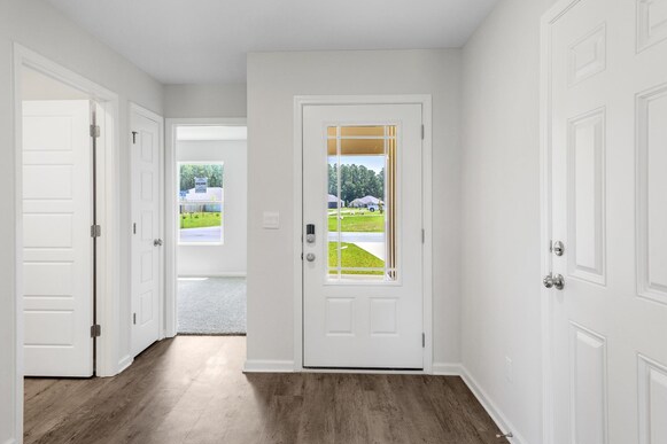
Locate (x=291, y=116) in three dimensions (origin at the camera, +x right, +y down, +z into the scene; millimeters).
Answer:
(-324, -802, 3291)

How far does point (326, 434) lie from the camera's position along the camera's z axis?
7.81ft

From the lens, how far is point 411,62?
10.8ft

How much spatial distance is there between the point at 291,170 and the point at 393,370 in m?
1.71

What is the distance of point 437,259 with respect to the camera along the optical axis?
330 cm

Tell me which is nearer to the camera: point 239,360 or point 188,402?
point 188,402

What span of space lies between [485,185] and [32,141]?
3.19 m

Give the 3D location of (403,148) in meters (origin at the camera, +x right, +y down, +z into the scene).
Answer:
(0.53, -0.55, 3.29)

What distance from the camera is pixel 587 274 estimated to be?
167cm

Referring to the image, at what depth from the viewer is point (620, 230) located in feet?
4.79

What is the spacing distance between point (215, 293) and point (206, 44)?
401 cm

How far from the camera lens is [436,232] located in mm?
3299

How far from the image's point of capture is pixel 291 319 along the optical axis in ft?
10.8

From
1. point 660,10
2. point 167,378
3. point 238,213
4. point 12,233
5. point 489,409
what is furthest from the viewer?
point 238,213

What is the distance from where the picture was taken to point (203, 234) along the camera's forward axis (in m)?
7.98

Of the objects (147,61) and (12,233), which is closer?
(12,233)

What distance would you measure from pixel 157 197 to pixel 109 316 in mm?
1254

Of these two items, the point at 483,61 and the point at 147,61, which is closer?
the point at 483,61

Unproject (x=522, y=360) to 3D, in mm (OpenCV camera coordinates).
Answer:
(962, 707, 2230)

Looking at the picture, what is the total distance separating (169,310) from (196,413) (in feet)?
5.93

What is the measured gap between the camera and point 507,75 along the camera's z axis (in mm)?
2408

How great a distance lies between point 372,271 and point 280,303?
746mm

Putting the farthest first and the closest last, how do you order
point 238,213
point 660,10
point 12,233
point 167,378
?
point 238,213 → point 167,378 → point 12,233 → point 660,10
